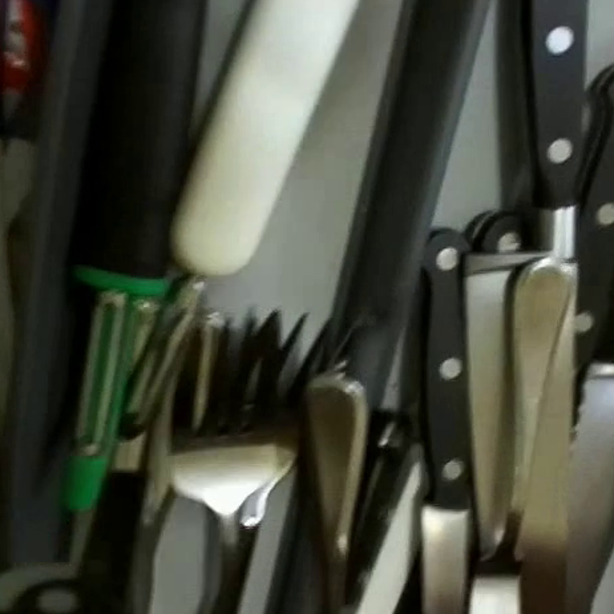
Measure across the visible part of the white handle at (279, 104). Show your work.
True size ≈ 3.0 cm
Opposite edges: (222, 82), (310, 117)
Size in the image = sqrt((310 - 222)^2 + (117 - 82)^2) = 95 px
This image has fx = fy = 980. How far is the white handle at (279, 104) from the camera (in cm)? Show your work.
Depth = focal length * true size / size in the image = 980 * 3.0 / 95 = 30.9 cm
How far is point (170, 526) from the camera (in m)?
0.393
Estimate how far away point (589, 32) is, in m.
0.315
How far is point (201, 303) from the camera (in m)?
0.340
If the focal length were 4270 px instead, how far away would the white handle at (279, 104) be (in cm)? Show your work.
Depth = focal length * true size / size in the image = 4270 * 3.0 / 95 = 134.8 cm
